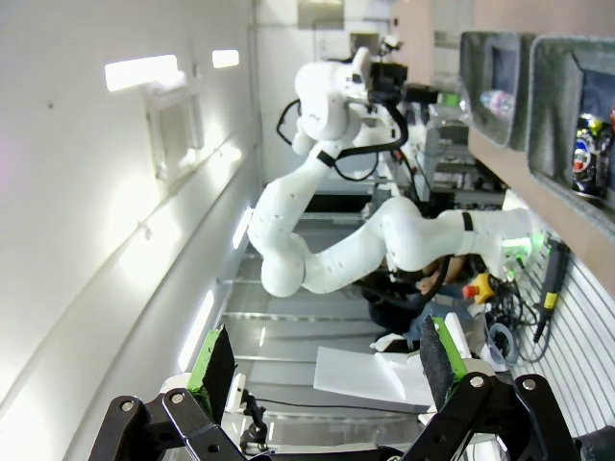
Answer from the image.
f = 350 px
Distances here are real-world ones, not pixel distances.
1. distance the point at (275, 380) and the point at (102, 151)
2.61 metres.
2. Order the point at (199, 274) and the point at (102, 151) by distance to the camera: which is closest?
The point at (102, 151).
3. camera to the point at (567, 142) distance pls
0.42 metres.
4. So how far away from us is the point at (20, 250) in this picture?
1.27 metres.
